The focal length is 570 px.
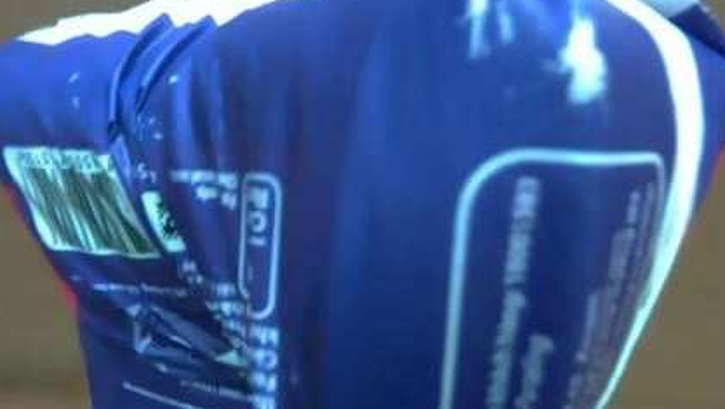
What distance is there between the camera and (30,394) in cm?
57.5

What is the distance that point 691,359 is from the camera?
540 mm

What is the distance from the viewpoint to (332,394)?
65 mm

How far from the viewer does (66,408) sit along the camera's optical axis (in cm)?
56.4

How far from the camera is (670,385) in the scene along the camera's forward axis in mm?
558

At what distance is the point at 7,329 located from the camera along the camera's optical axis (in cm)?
56.1

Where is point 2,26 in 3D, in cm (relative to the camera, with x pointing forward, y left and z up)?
(44.2, 27.7, 13.7)

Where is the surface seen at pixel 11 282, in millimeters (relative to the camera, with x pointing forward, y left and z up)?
(527, 324, -72)

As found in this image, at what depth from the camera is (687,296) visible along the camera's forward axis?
501mm

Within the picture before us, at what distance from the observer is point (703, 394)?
55.7 cm

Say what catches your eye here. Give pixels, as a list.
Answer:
- blue-purple pouch (352, 253)

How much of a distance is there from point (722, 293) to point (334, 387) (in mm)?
544
